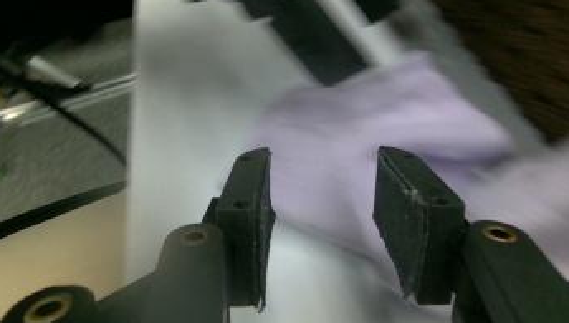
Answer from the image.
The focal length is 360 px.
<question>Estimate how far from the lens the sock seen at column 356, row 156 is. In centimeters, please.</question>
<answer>Approximately 15.8 centimeters.</answer>
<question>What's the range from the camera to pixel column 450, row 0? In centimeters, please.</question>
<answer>Approximately 19.2 centimeters.</answer>
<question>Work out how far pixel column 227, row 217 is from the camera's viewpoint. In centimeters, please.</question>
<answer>Approximately 7.1 centimeters.</answer>
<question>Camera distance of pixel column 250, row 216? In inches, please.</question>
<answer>Approximately 2.7 inches.</answer>
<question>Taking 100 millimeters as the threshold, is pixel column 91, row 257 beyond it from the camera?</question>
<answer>Yes.</answer>
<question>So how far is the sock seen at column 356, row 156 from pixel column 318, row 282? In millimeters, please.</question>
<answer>Approximately 56 millimeters.</answer>
